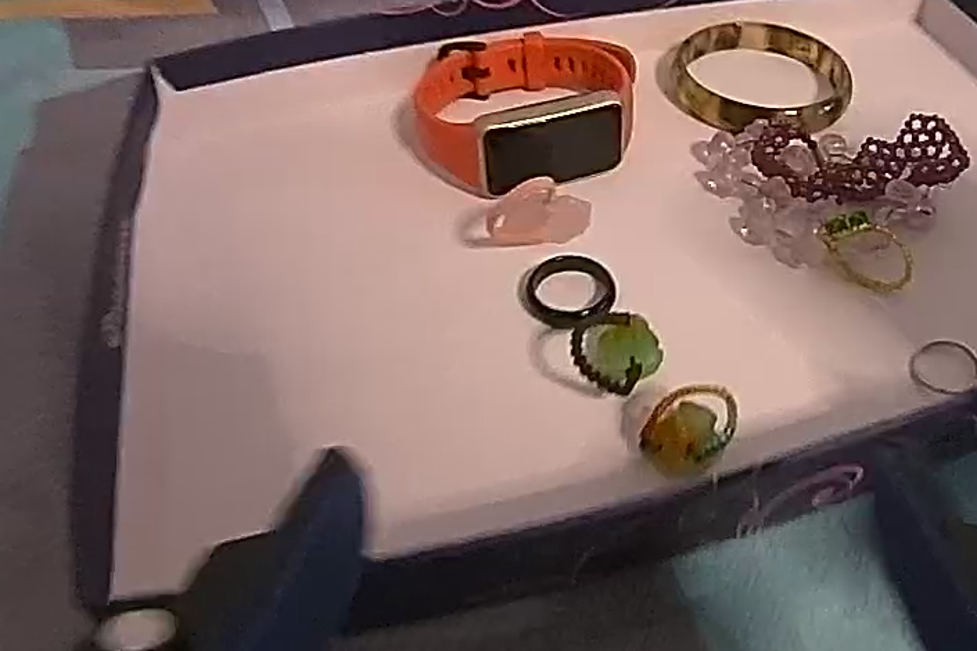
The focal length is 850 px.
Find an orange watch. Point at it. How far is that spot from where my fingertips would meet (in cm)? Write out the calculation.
Where the fingertips would meet: at (614, 459), depth: about 13.1 cm
Orange watch: at (566, 139), depth: about 23.4 cm
Ahead = object depth - fingertip depth = 23.4 - 13.1 = 10.3 cm
Right of the fingertips: about -1.3 cm
Down from the fingertips: about -6.2 cm
Straight-line distance = sqrt(ahead^2 + right^2 + down^2) = sqrt(10.3^2 + (-1.3)^2 + (-6.2)^2) = 12.1 cm
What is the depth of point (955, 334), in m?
0.208
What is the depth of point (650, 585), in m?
0.159
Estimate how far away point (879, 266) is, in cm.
22.5
